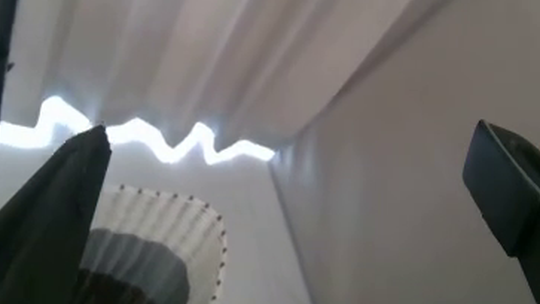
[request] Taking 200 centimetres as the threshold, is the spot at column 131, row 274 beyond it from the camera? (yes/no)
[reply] no
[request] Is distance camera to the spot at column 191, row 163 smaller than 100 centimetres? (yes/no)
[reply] no
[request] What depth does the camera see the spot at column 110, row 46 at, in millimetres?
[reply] 1197 millimetres
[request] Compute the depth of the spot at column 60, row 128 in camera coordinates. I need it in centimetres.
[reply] 130.1 centimetres
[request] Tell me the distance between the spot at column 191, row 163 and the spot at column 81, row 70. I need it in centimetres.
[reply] 41.5 centimetres
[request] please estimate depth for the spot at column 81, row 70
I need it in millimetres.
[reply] 1244 millimetres
